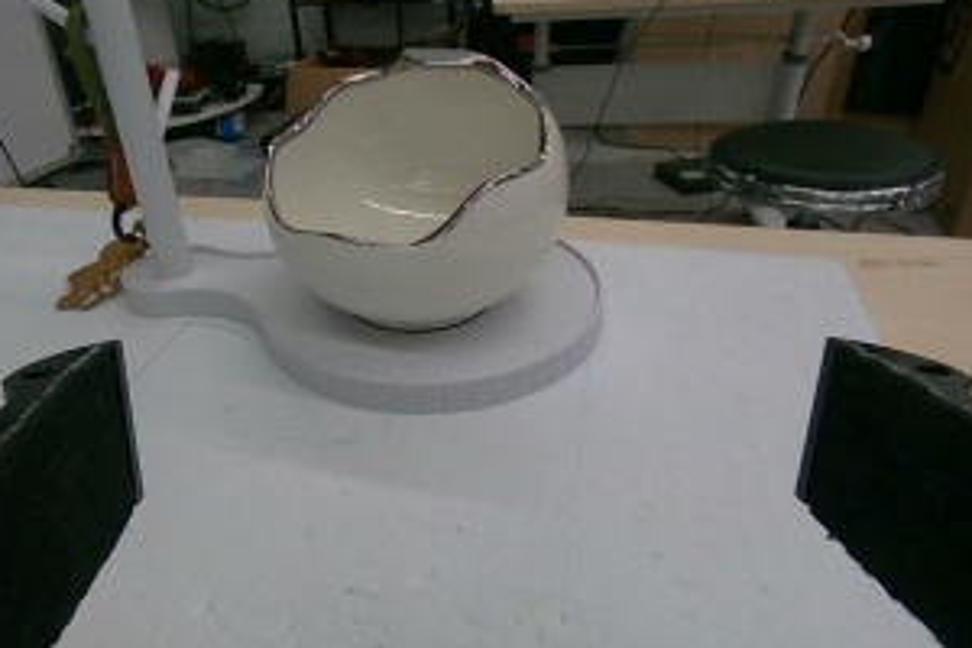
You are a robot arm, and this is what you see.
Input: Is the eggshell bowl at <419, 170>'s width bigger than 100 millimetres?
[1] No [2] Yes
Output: [2] Yes
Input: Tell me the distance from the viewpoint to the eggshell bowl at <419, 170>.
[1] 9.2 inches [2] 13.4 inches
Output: [2] 13.4 inches
